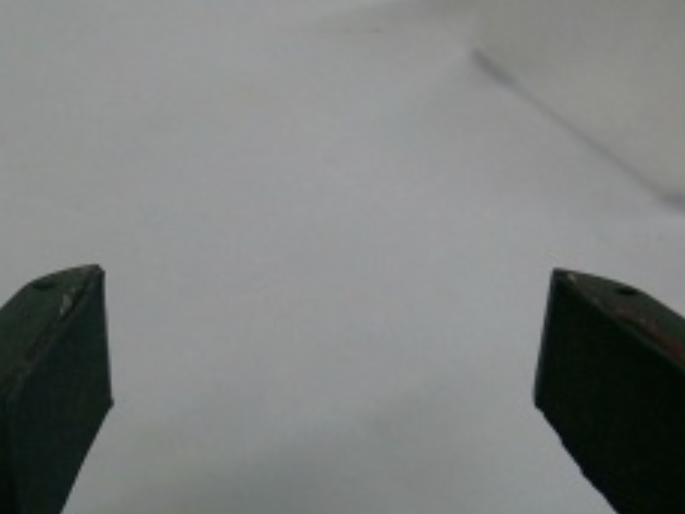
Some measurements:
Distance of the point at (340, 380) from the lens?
Approximately 0.184 m.
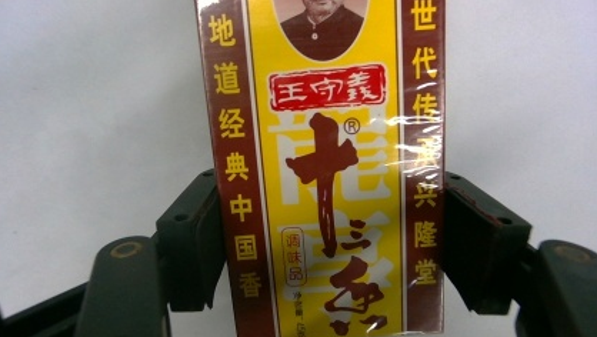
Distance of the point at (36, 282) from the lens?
Approximately 0.118 m.
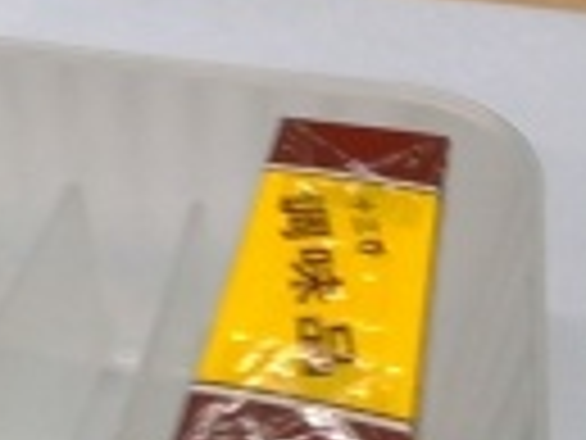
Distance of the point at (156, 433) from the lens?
Approximately 0.191 m.
